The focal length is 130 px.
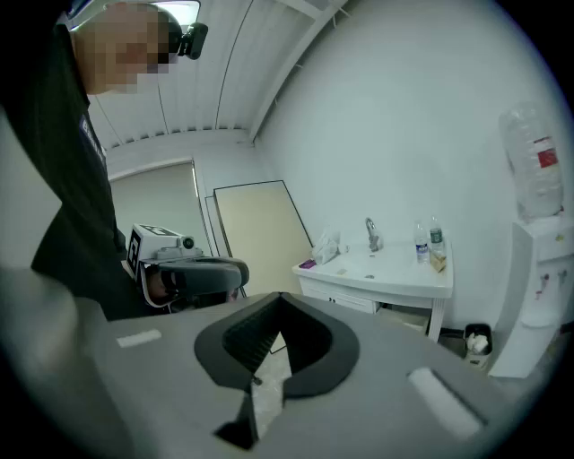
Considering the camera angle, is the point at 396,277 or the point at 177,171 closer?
the point at 396,277

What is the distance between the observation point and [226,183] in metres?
1.826

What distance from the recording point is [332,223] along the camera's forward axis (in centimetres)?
130.8

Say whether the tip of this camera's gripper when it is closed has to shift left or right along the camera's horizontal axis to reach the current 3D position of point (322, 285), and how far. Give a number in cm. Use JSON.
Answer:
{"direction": "right", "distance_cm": 26.9}

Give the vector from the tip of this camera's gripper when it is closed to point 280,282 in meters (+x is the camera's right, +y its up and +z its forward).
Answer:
(-0.052, -0.554, 1.286)

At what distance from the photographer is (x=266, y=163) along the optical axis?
207.0cm

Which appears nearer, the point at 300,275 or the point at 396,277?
the point at 396,277

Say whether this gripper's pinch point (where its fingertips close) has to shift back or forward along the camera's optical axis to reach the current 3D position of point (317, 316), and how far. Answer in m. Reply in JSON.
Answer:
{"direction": "back", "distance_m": 0.038}

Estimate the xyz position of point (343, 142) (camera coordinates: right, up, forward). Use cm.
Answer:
(48.0, 70.8, 97.6)

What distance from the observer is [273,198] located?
1689 mm

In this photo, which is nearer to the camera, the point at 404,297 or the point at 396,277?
the point at 404,297

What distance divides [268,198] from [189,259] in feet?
5.088

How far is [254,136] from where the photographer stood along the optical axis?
208.7 centimetres

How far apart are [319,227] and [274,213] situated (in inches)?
21.95

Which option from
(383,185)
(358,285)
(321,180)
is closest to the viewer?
(358,285)

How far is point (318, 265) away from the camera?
107.6 cm

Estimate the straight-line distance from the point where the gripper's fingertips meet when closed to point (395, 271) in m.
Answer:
0.940

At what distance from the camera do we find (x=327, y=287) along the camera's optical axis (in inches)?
34.04

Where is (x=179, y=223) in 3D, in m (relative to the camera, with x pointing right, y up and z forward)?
(-1.404, 0.038, 1.529)

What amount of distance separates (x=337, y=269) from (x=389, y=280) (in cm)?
57.4

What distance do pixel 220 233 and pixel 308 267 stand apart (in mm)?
1143

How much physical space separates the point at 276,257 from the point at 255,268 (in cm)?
26.5

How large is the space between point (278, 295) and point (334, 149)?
1.295 metres

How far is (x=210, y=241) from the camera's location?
5.125 ft

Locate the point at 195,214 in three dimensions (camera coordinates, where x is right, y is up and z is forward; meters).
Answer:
(-1.233, 0.162, 1.639)

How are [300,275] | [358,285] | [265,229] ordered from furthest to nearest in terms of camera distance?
[265,229], [300,275], [358,285]

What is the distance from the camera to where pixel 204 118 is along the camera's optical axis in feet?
4.938
